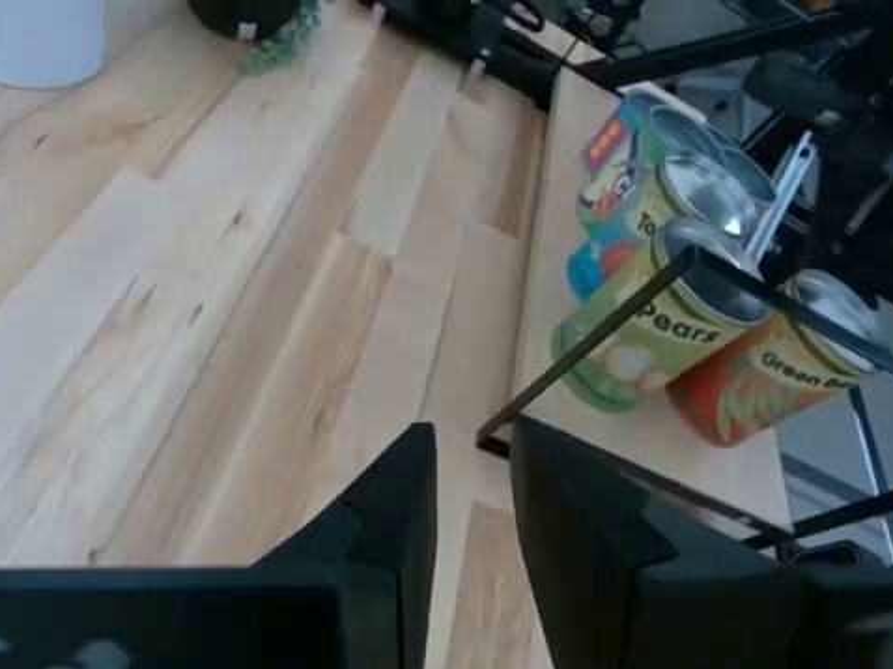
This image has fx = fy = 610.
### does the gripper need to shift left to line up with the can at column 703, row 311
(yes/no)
no

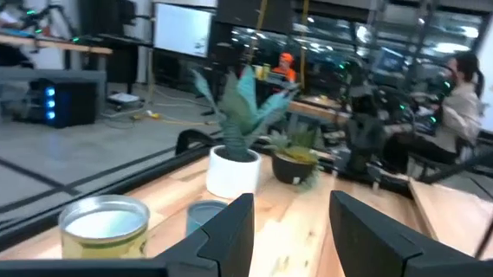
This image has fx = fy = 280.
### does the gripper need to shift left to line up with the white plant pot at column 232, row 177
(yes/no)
yes

